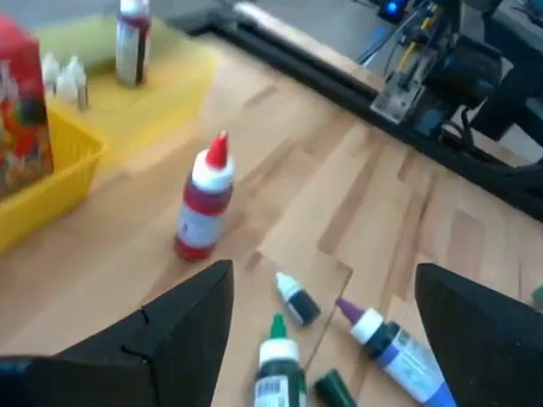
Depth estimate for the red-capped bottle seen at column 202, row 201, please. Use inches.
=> 10.8 inches
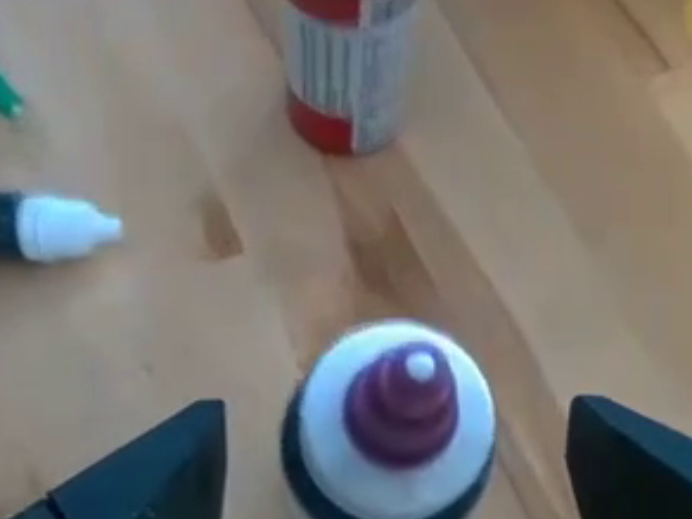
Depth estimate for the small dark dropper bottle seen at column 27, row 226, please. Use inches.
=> 7.9 inches
